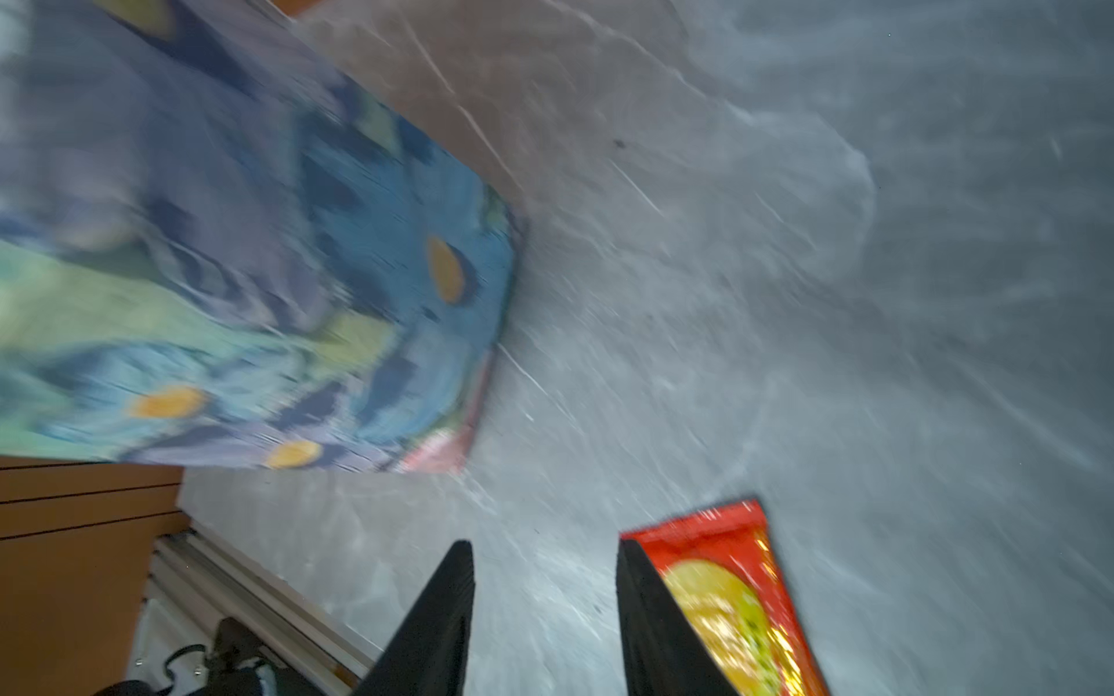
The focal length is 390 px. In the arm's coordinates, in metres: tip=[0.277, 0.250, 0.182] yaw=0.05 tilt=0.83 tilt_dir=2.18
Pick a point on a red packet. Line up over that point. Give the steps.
Red packet: pixel (721, 535)
Going straight down, the gripper lands at: (678, 478)
Offset right in the picture ≈ 0.023 m
Offset up in the picture ≈ -0.026 m
Picture right, in the arm's axes = (cos(yaw), sin(yaw)) = (cos(0.05), sin(0.05)) = (0.999, 0.050)
Picture up, in the arm's axes = (-sin(yaw), cos(yaw)) = (-0.050, 0.999)
Move = offset right × picture right + offset up × picture up = 0.023 × (0.999, 0.050) + (-0.026) × (-0.050, 0.999) = (0.024, -0.025) m
Target = tip + move = (0.277, 0.250) + (0.024, -0.025) = (0.301, 0.225) m
Length of the move = √(0.024² + (-0.025)²) = 0.035 m
Lined up to begin with (within 0.02 m)? 0.035 ≥ 0.02, so no
